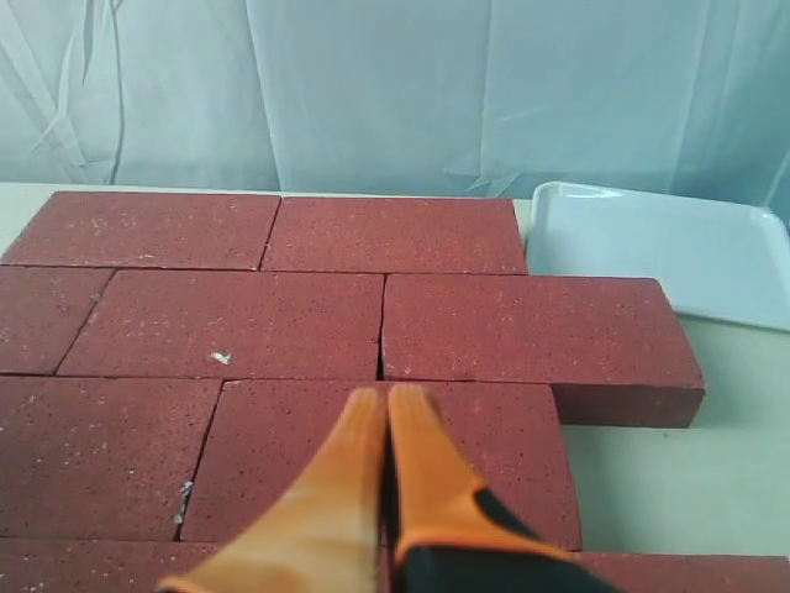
**Question:** How much farther forward along the tool axis is the brick at (494, 457) than the fingertips? Report lengths in inches.
**Answer:** 8.9 inches

**Question:** In the gripper's camera frame: up or down to point at the brick at (494, 457)?
**Answer:** Down

**Question:** which way to nudge the arm for the brick at (494, 457), left or right
**Answer:** Right

